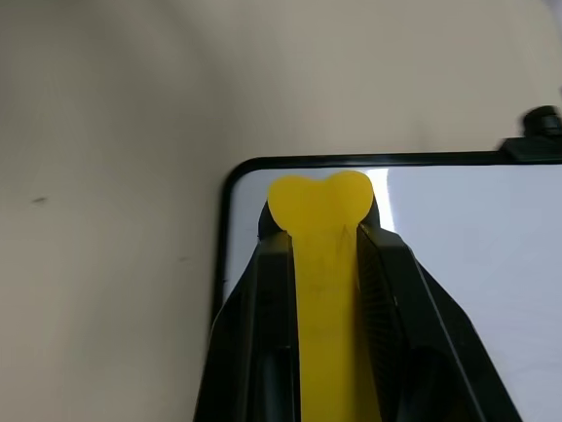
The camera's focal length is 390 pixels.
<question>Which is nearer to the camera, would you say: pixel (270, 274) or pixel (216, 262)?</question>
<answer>pixel (270, 274)</answer>
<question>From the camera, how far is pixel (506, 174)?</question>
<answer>0.117 metres</answer>
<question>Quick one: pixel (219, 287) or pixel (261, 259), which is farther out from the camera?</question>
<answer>pixel (219, 287)</answer>
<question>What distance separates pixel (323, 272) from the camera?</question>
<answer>0.093 metres</answer>
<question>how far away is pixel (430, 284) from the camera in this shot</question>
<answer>0.073 metres</answer>
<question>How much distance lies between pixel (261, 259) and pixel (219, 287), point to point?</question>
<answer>0.036 metres</answer>
